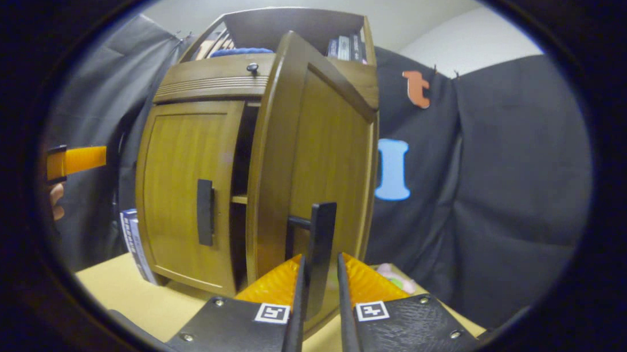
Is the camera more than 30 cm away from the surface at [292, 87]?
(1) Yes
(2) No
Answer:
(2) No
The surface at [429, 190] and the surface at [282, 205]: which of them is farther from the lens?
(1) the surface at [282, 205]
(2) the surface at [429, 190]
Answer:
(2) the surface at [429, 190]
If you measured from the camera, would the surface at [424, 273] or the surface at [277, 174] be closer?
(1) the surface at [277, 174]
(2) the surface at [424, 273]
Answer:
(1) the surface at [277, 174]
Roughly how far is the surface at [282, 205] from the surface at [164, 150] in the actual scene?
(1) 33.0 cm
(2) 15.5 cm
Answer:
(1) 33.0 cm
